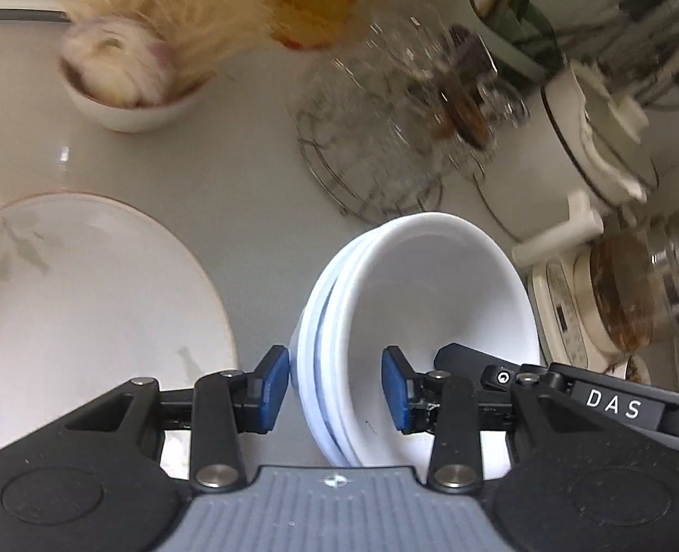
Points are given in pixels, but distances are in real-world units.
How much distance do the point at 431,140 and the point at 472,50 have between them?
0.419 ft

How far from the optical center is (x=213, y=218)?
0.287 metres

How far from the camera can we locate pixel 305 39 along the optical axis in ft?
1.260

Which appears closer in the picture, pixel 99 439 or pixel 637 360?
pixel 99 439

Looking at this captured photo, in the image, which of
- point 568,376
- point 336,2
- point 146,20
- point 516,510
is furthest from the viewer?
point 336,2

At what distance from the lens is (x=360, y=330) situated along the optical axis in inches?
6.58

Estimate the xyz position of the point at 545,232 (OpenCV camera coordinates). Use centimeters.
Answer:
(21.7, -4.4, 38.9)

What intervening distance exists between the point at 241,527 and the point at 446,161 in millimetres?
293

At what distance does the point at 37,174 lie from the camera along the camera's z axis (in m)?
0.225

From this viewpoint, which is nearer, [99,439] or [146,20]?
[99,439]

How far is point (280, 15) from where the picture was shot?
363mm

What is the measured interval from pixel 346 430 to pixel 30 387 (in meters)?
0.196

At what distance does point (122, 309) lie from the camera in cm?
21.7

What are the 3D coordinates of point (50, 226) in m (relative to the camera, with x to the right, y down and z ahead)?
(-0.164, -0.027, 0.188)

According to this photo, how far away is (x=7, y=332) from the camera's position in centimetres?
17.8

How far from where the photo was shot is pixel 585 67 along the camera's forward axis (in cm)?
39.0

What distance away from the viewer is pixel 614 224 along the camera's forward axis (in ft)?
1.798

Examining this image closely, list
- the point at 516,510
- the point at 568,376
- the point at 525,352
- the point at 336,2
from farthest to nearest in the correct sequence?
the point at 336,2, the point at 525,352, the point at 568,376, the point at 516,510

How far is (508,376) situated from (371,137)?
20.3 centimetres

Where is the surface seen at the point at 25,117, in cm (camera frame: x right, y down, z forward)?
(-24.4, -12.0, 22.6)

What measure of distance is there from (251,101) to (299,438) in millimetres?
284

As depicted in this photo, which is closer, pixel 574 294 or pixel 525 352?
pixel 525 352

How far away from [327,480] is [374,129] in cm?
26.6
